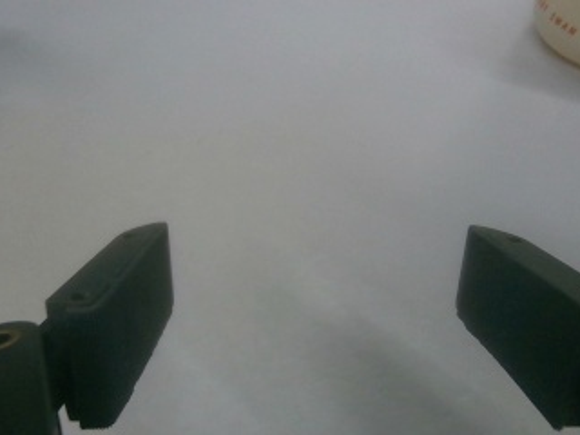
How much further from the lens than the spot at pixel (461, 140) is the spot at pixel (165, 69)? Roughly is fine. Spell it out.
sixty-seven millimetres
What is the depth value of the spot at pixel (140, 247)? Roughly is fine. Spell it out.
eighty-two millimetres
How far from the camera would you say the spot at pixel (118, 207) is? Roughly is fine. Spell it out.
one hundred ninety-one millimetres
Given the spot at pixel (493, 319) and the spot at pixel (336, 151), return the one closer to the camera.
the spot at pixel (493, 319)
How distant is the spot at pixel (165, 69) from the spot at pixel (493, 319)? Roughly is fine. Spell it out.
two hundred forty-six millimetres
